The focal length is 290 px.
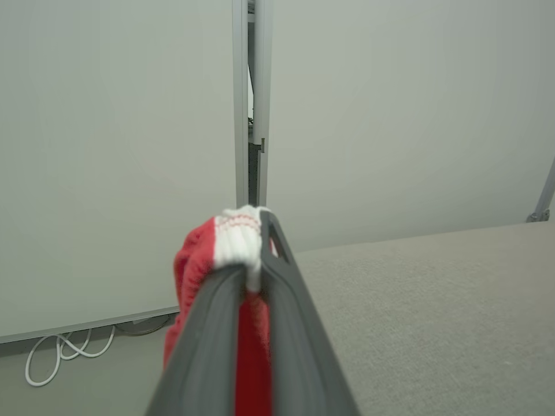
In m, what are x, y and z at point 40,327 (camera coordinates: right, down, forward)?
(-0.559, 0.283, 0.609)

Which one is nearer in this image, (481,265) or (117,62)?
(481,265)

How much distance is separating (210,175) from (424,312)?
0.473m

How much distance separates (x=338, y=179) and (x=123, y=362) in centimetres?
69.6

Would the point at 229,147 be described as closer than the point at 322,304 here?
No

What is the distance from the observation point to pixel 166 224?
627mm

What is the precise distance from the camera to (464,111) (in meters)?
0.805

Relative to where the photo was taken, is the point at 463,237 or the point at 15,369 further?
the point at 15,369

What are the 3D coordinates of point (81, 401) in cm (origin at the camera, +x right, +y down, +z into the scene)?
(-41.0, 40.9, 54.7)

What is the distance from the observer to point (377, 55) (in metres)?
0.657

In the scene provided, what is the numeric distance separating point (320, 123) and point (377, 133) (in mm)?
165

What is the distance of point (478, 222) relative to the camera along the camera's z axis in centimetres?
101.1

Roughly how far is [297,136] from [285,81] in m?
0.123

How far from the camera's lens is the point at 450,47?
0.712 m

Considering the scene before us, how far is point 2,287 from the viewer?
1.795 ft

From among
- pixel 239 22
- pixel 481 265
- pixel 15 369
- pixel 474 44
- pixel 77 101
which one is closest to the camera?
pixel 481 265

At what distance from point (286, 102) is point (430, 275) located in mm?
443

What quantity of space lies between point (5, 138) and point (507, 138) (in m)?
1.294

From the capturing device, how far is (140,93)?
0.516 m

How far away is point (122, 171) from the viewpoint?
0.554 meters

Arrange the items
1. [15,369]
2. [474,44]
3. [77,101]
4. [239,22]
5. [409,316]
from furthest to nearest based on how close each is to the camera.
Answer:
[474,44]
[15,369]
[239,22]
[77,101]
[409,316]

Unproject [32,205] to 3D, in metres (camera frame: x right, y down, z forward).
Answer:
(-0.488, -0.004, 0.515)

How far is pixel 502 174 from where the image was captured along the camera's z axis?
0.962 m
